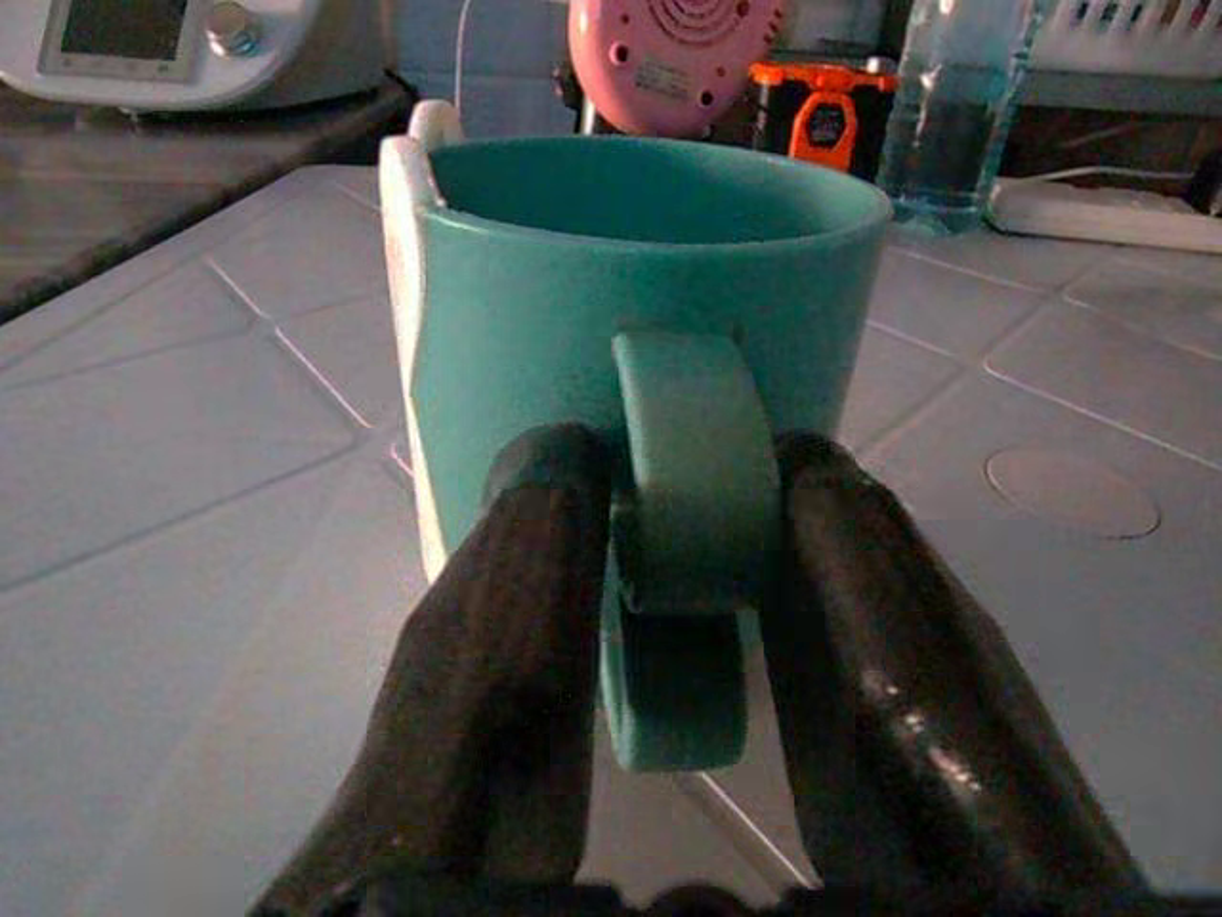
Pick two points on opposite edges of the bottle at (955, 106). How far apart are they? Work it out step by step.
Actual size ≈ 6.7 cm
Edge pixels: (898, 89), (1009, 122)
Size in the image = √((1009 - 898)² + (122 - 89)²) = 116 px
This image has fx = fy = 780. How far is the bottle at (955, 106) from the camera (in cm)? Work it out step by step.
Distance from the camera = focal length × actual size / size in the image = 780 × 6.7 / 116 = 45.1 cm
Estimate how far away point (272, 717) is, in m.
0.141
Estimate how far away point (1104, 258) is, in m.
0.437
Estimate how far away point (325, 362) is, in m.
0.271
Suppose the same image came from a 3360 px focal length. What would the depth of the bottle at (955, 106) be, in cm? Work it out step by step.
Distance from the camera = focal length × actual size / size in the image = 3360 × 6.7 / 116 = 194.1 cm
